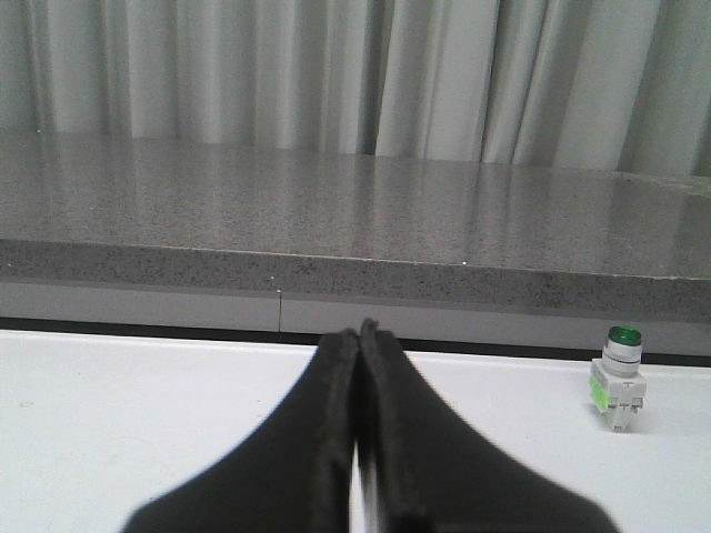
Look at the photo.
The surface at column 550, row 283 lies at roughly 519 mm from the camera.
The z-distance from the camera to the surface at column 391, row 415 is 83 mm.
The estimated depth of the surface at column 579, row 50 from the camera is 1094 mm.
